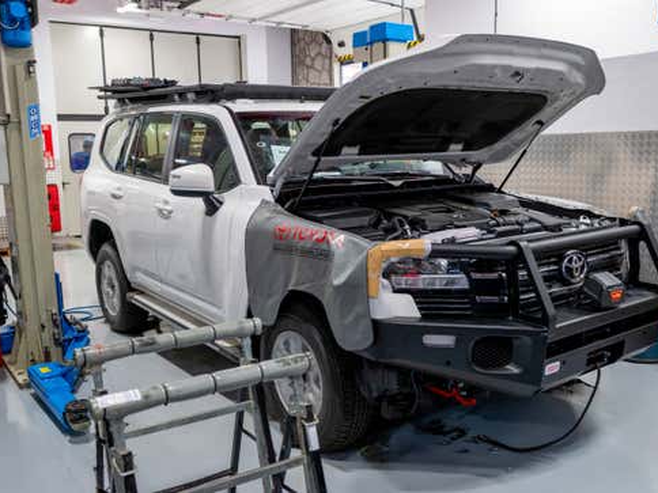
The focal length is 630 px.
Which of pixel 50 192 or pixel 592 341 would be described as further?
pixel 50 192

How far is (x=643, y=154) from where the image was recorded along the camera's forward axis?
15.0 feet

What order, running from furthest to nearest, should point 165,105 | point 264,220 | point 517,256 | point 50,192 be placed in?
point 50,192
point 165,105
point 264,220
point 517,256

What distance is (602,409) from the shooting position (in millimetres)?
3446

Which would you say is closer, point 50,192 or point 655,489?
point 655,489

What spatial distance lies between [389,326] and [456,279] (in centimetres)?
35

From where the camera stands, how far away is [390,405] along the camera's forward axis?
9.13ft

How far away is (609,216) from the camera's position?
135 inches

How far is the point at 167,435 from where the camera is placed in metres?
3.22

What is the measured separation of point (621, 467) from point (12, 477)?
2.74 meters

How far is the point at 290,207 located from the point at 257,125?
0.68 metres

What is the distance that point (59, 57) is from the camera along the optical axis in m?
10.2

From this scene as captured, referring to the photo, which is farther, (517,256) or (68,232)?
(68,232)

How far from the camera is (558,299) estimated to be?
279 cm

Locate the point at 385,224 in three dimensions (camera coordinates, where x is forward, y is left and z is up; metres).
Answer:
(2.96, -0.26, 0.10)

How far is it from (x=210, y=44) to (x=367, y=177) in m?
9.10

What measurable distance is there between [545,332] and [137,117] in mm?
3235

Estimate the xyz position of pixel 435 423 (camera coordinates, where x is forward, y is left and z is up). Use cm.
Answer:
(329, -55, -92)

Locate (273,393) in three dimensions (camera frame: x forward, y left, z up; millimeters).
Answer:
(3192, 277, -739)

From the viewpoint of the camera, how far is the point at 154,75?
11076 millimetres

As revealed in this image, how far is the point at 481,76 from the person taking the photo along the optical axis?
9.09 feet

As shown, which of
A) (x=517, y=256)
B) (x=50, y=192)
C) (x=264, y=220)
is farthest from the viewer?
(x=50, y=192)

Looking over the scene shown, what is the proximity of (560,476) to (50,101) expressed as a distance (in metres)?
9.24
